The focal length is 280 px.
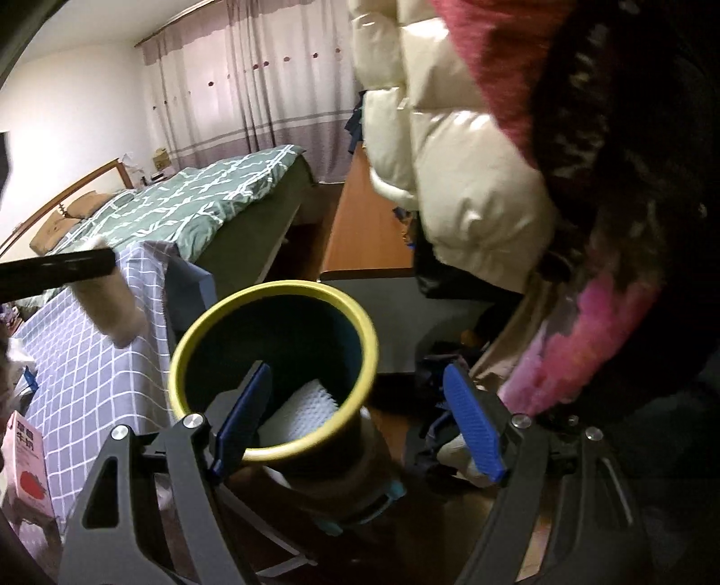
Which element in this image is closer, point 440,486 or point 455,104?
point 455,104

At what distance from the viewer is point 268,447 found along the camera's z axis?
0.19 meters

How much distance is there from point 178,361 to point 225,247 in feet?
2.66

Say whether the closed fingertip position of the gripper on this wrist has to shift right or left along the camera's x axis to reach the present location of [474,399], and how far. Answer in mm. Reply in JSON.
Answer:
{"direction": "right", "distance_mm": 40}

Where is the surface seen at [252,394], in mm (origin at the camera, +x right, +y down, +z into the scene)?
(-37, 36, 90)

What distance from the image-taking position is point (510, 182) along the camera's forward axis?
0.450ft

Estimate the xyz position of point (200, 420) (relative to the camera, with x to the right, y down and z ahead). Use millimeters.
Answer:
(-47, 38, 68)

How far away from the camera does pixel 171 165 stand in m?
2.54

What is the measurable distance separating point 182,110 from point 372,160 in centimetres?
337.7

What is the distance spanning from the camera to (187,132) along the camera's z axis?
2334 millimetres

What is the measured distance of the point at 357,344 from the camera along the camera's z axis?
310mm

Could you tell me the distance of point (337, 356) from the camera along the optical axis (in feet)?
1.25

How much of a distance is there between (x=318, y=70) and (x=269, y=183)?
1744 millimetres

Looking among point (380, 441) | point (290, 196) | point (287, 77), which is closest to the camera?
point (380, 441)

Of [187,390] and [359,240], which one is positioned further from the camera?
[359,240]

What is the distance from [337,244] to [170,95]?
3.32 m

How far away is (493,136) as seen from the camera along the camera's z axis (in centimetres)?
13.5

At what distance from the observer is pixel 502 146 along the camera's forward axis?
13.2cm

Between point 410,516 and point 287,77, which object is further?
point 287,77

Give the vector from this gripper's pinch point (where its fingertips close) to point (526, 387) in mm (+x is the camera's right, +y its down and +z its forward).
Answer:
(116, 28, 29)

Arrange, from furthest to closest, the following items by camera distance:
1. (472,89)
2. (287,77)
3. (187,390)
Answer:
(287,77), (187,390), (472,89)

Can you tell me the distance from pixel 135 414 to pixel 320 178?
9.424 feet

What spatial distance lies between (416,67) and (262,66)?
116.85 inches

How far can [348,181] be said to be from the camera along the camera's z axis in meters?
1.07

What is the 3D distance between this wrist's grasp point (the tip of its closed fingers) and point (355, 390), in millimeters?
112

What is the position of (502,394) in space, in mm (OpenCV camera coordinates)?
(115, 79, 188)

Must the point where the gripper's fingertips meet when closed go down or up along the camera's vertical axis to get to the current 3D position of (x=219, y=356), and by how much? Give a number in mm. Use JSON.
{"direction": "down", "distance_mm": 46}
